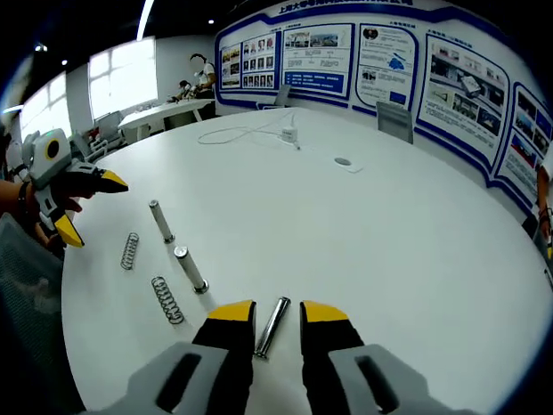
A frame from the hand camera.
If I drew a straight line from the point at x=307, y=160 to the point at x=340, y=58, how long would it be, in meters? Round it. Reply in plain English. Straight-line distance, the point at x=307, y=160 to the point at x=340, y=58: 2.1 m.
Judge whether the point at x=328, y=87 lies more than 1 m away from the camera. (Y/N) Y
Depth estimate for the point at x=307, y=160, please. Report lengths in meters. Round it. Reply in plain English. Relative to the camera, the point at x=307, y=160 sits at a depth of 0.4 m.
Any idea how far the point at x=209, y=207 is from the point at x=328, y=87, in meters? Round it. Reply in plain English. The Euclidean distance from the point at x=209, y=207 to the point at x=328, y=87 measures 2.4 m.
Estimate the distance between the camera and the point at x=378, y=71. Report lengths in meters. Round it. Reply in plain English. The point at x=378, y=71 has a depth from the camera of 1.4 m.
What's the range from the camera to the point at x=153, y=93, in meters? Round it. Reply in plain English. In this image, the depth of the point at x=153, y=93 is roughly 2.9 m.
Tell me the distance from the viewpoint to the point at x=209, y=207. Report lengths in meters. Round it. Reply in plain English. The camera is separated from the point at x=209, y=207 by 0.3 m.
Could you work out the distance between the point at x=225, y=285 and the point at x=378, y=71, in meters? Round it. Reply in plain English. The vector from the point at x=225, y=285 to the point at x=378, y=71 has a length of 2.2 m.
